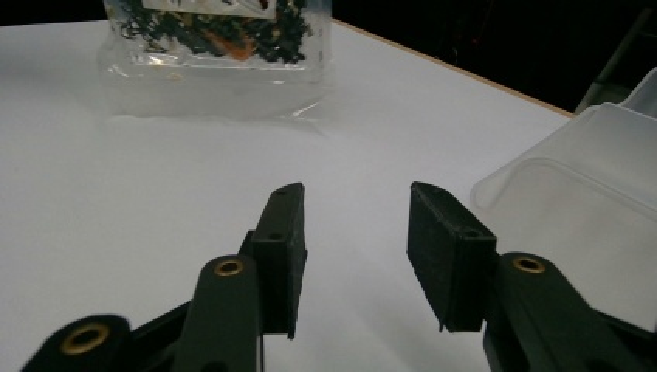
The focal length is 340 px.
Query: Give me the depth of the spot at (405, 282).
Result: roughly 19.1 cm
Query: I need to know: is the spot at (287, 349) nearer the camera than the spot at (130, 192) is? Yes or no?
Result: yes
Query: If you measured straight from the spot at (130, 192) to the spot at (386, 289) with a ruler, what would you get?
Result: roughly 17.4 cm
